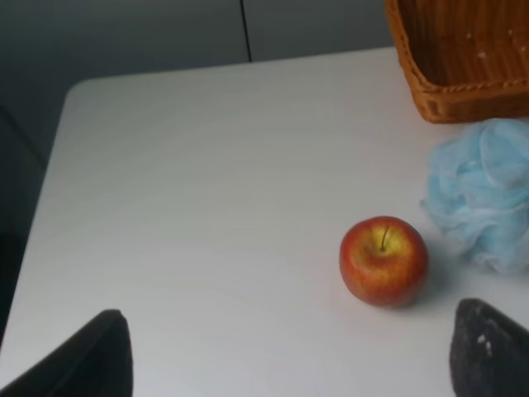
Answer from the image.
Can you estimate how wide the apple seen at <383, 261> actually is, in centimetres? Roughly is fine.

Roughly 7 centimetres.

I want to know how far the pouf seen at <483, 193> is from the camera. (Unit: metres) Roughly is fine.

Roughly 0.43 metres.

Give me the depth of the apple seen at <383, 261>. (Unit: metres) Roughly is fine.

Roughly 0.43 metres.

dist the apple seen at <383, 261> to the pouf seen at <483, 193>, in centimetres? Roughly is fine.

Roughly 10 centimetres.

